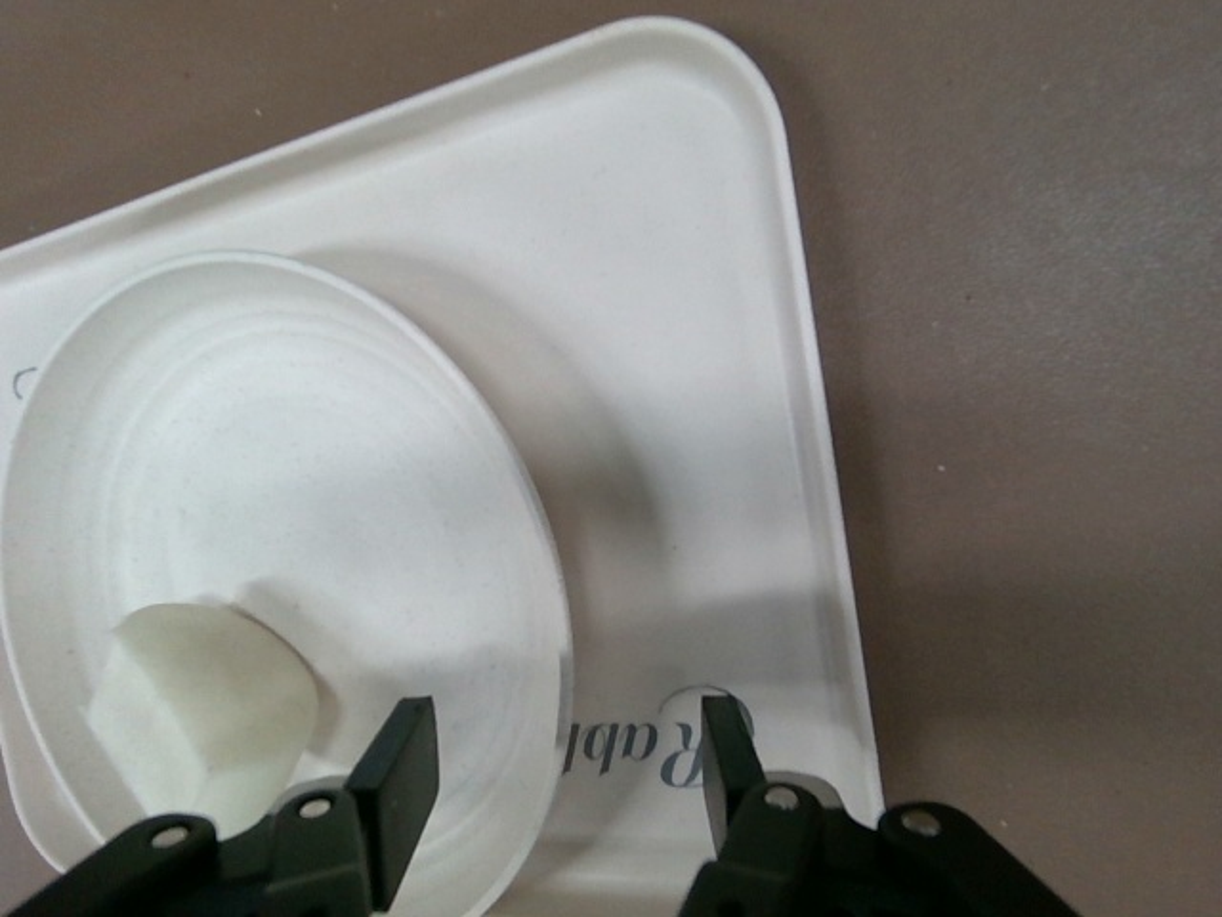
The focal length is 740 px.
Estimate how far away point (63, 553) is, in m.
0.254
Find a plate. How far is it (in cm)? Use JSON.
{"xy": [289, 457], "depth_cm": 22.6}
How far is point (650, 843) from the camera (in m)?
0.200
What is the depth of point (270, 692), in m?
0.214
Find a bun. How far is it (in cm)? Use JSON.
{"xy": [201, 700], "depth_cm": 19.4}
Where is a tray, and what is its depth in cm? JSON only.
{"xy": [650, 285], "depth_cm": 18.2}
